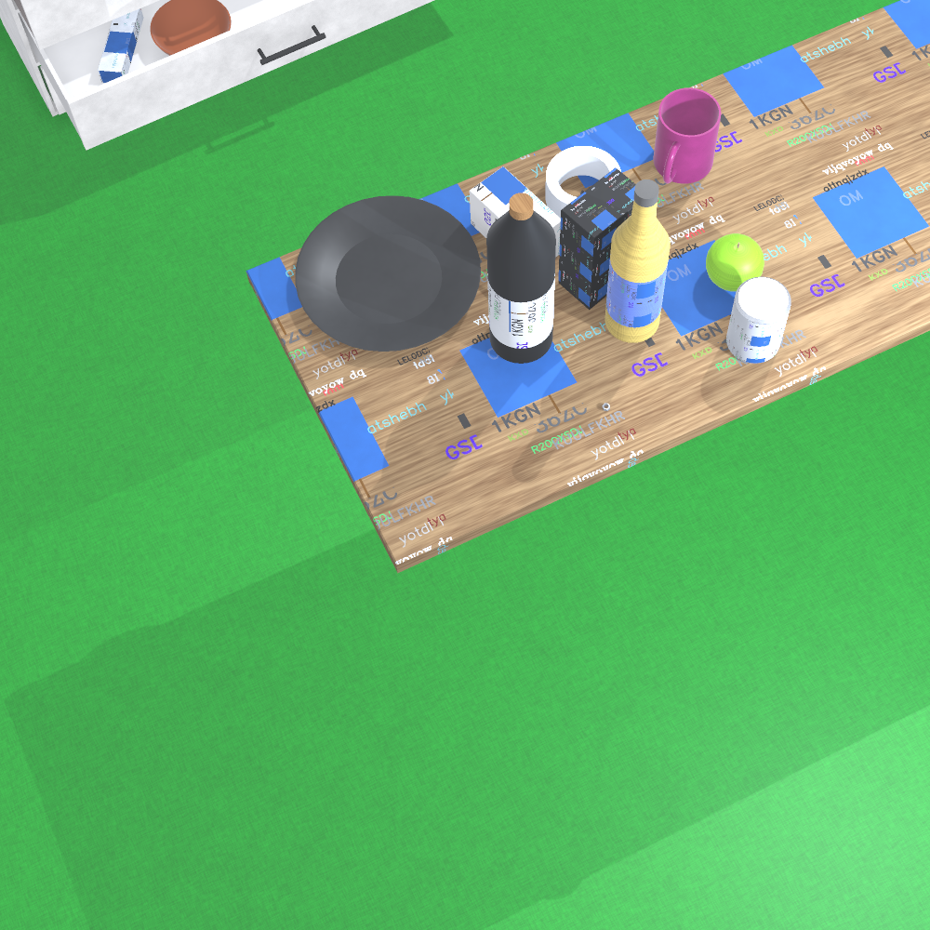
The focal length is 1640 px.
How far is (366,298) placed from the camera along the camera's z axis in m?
2.310

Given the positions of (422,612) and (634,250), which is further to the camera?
(422,612)

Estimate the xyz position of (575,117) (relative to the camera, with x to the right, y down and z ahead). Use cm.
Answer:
(22.2, -70.0, 330.4)

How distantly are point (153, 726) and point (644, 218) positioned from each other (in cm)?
126.7

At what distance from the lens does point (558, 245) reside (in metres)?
2.316

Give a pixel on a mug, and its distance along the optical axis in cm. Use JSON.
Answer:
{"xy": [686, 150], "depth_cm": 231.9}

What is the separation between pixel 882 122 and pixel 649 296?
21.13 inches

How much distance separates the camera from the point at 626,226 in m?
2.085

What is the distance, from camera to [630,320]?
221.8 cm

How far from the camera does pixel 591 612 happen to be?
2.818 meters

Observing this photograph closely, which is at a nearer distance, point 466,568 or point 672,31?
point 466,568

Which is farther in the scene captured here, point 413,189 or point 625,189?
point 413,189

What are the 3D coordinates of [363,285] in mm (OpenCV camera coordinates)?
(-144, -253, 2320)

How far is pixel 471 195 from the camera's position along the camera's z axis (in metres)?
2.302

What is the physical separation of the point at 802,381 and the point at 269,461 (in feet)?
3.609

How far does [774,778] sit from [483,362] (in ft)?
2.988

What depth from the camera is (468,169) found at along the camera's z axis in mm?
3253

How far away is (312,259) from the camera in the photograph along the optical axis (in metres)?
2.330
